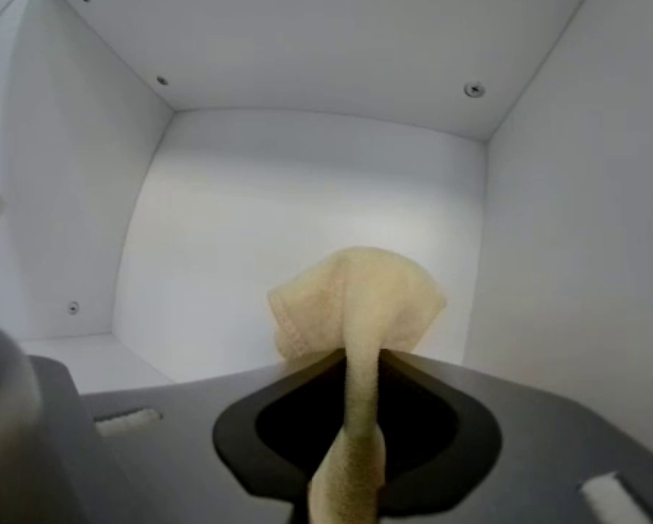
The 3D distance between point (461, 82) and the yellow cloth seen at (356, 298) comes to 0.162 m.
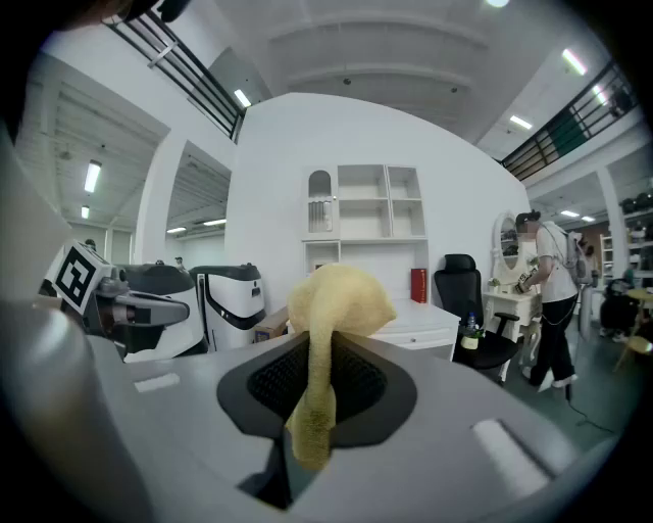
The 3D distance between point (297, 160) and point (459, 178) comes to 1.758 m.
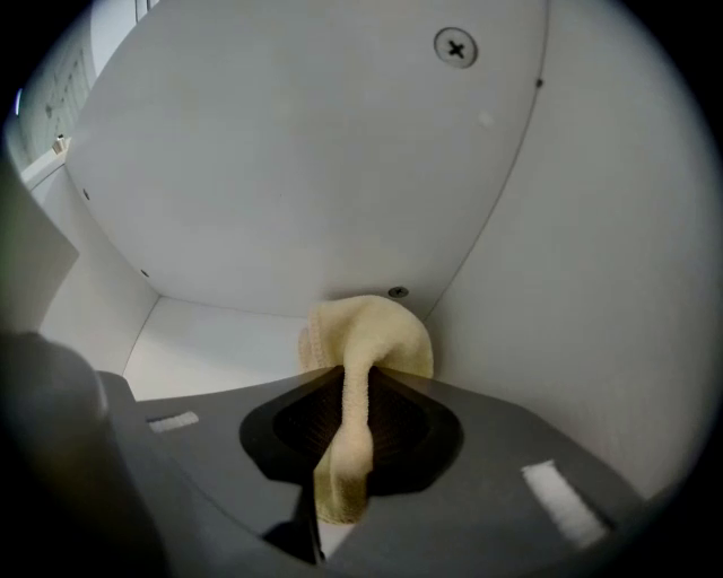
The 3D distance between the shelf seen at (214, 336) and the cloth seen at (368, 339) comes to 0.174 m.
